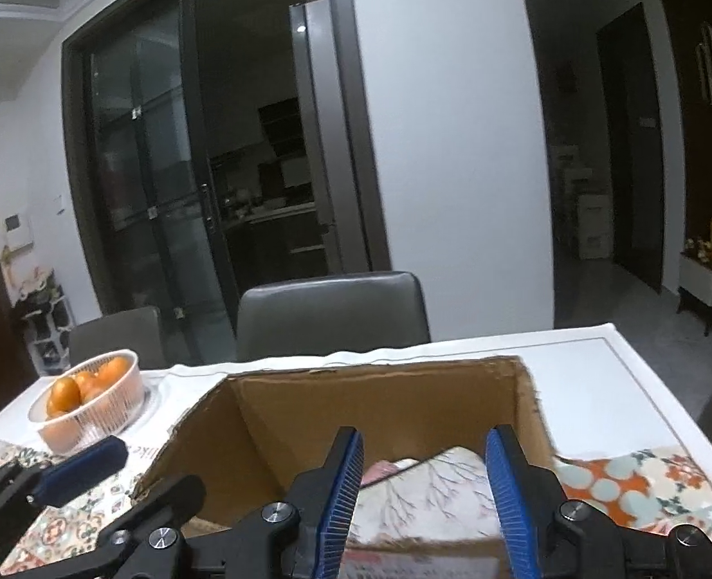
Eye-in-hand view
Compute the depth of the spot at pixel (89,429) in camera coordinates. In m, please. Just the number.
0.50
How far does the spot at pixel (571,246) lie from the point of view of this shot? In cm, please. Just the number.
318
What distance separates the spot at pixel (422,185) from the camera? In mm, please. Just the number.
1325
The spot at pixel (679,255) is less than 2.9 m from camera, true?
Yes.
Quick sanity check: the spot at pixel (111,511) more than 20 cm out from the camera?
Yes.
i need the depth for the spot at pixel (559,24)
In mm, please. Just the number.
2634
